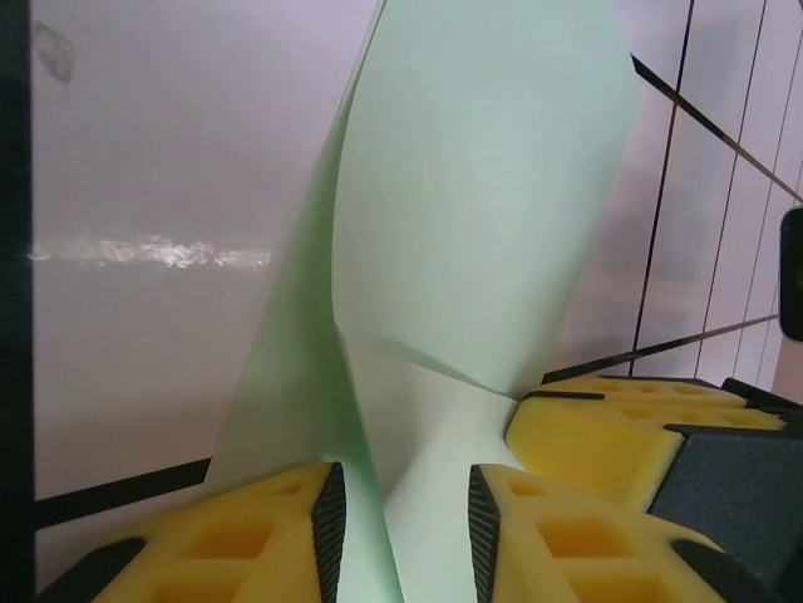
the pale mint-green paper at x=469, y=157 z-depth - 109mm
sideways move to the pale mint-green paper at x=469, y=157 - 14mm to the right
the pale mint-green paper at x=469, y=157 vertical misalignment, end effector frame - 53mm up
